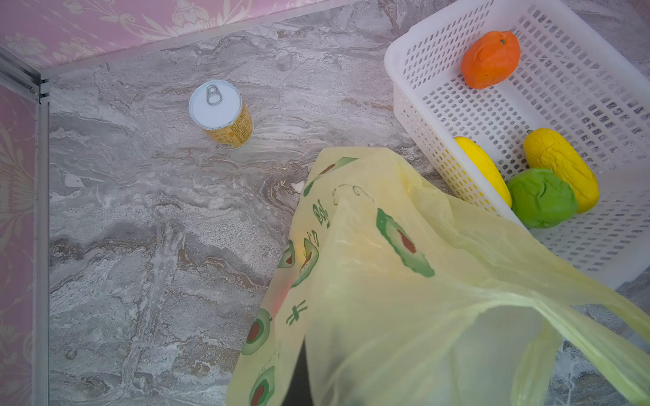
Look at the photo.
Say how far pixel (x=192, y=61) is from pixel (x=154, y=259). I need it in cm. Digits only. 32.8
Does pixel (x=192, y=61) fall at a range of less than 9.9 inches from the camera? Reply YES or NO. NO
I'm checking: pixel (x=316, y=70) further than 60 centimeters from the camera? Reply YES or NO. NO
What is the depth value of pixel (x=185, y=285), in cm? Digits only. 32.4
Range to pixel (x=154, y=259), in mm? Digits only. 333
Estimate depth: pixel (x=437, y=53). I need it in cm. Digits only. 35.6
